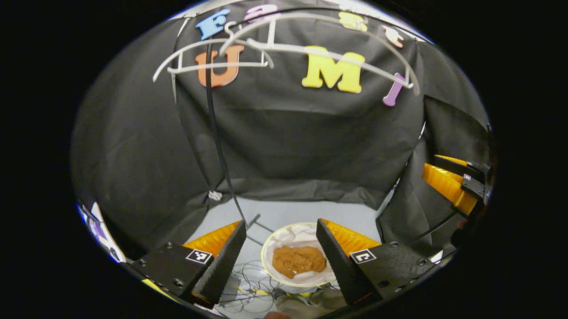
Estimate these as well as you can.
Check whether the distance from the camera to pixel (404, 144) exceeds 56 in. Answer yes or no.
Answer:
no
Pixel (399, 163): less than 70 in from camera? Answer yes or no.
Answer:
yes
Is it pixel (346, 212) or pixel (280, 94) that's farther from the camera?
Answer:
pixel (346, 212)
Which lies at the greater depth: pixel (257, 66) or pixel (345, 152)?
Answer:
pixel (345, 152)
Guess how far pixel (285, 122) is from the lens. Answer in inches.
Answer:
29.2
